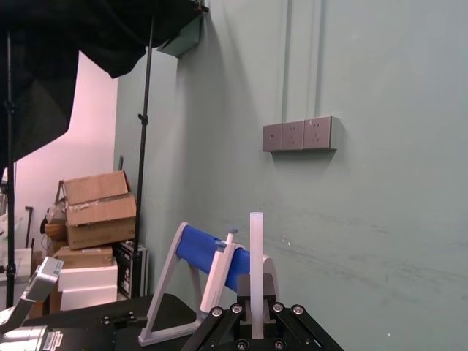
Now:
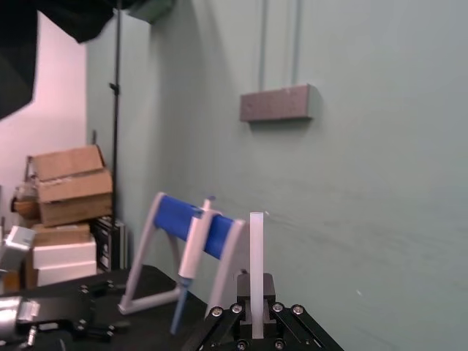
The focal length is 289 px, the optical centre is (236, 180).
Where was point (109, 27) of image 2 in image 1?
[140, 62]
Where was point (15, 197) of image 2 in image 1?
[46, 220]
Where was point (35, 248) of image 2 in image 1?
[61, 272]
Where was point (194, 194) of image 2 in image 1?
[216, 222]
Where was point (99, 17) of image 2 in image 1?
[132, 54]
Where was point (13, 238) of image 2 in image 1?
[43, 269]
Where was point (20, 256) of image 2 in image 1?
[49, 287]
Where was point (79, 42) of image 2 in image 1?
[113, 77]
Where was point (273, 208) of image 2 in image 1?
[295, 239]
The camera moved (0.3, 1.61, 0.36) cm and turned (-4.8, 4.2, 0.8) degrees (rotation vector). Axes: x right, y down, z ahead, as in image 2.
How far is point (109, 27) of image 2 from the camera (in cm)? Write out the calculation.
Match in image 1: (140, 62)
Lens distortion: small
Corrected for the turn = (140, 62) rotated by (4.8, -4.2, -0.8) degrees = (109, 30)
Parallax in y = 30 - 27 = 3 px, too small to triangulate
Depth ≈ 195.1 cm
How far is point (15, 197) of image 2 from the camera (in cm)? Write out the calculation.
Match in image 1: (46, 220)
Lens distortion: small
Corrected for the turn = (46, 220) rotated by (4.8, -4.2, -0.8) degrees = (16, 200)
Parallax in y = 200 - 197 = 3 px, too small to triangulate
Depth ≈ 204.9 cm
